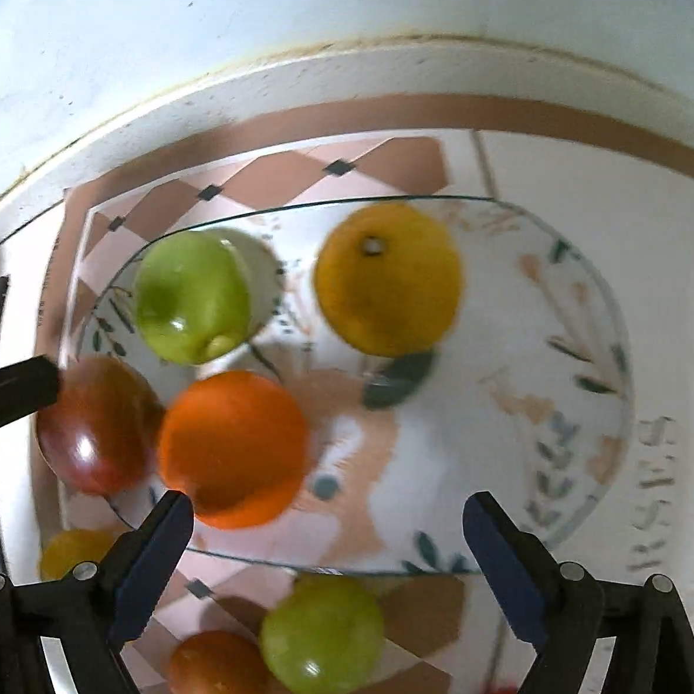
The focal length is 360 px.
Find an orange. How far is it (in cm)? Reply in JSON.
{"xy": [233, 445], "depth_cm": 11.8}
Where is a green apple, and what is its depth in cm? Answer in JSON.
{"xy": [190, 288], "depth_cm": 12.7}
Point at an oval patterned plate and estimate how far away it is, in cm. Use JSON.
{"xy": [520, 408], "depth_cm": 14.2}
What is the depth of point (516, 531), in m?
0.082
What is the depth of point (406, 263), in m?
0.104
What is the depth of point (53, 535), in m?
0.207
